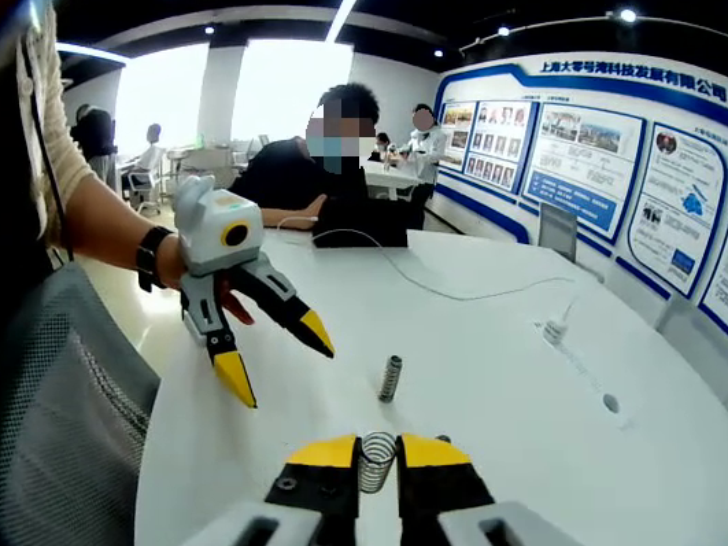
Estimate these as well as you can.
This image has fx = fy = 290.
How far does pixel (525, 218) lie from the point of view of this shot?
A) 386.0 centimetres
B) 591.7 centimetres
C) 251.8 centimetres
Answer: C) 251.8 centimetres
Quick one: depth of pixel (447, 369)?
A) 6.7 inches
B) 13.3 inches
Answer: B) 13.3 inches
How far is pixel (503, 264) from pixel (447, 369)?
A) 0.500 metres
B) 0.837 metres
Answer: A) 0.500 metres
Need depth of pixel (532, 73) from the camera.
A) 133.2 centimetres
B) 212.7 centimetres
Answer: B) 212.7 centimetres
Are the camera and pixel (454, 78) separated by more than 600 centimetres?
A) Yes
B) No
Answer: B) No
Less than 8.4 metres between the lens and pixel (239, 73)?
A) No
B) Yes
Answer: B) Yes
